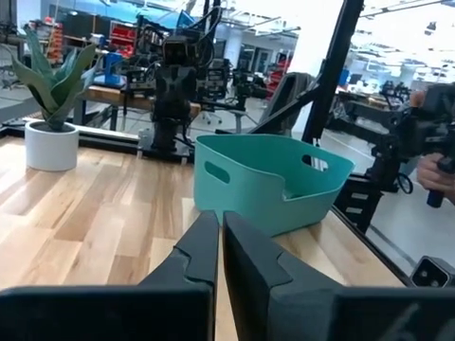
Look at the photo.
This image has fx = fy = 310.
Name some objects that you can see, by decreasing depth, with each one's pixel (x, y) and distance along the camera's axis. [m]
1. wooden workbench: [114, 97], 1.691 m
2. potted green plant: [51, 144], 0.569 m
3. teal plastic basket: [281, 185], 0.437 m

